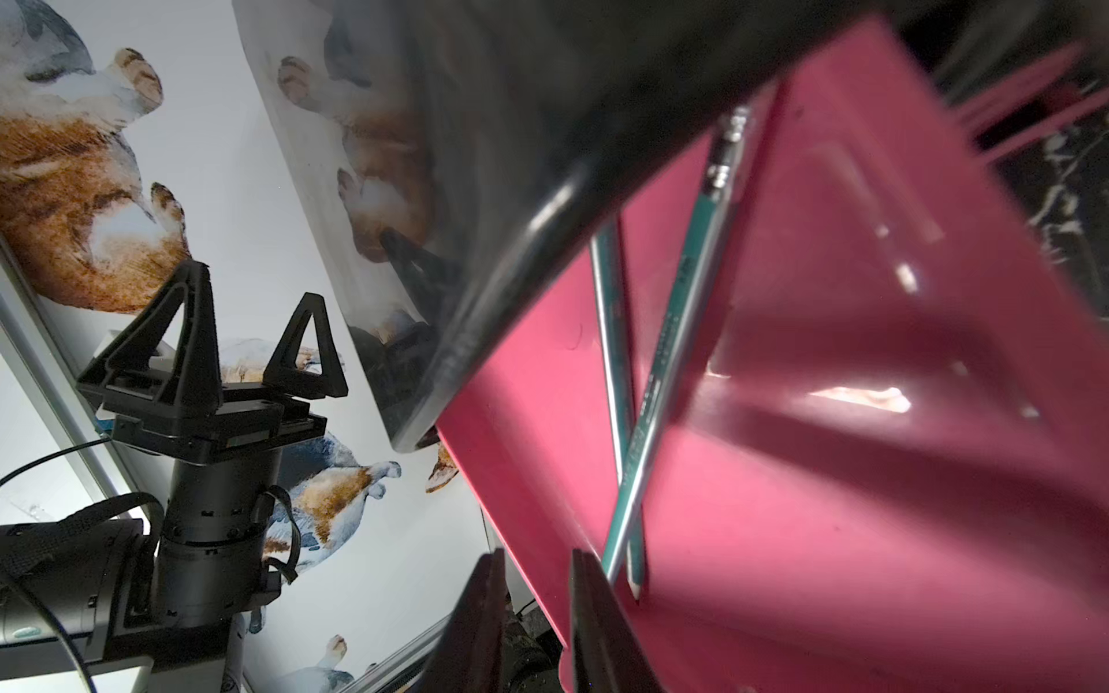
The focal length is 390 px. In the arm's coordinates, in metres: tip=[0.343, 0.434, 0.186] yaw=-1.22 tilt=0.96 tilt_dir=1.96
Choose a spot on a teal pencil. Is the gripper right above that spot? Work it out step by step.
Teal pencil: pixel (606, 253)
Going straight down, the gripper lands at: (667, 485)
Gap right in the picture ≈ -0.019 m
Gap up in the picture ≈ 0.064 m
Picture right, in the arm's axes = (cos(yaw), sin(yaw)) = (cos(-1.22), sin(-1.22)) = (0.344, -0.939)
Picture up, in the arm's axes = (-sin(yaw), cos(yaw)) = (0.939, 0.344)
Move = gap right * picture right + gap up * picture up = -0.019 * (0.344, -0.939) + 0.064 * (0.939, 0.344) = (0.054, 0.040) m
Target = tip + move = (0.343, 0.434) + (0.054, 0.040) = (0.397, 0.474) m
Distance to move = sqrt(0.054^2 + 0.040^2) = 0.067 m
Lined up (within 0.02 m)? 0.067 >= 0.02, so no
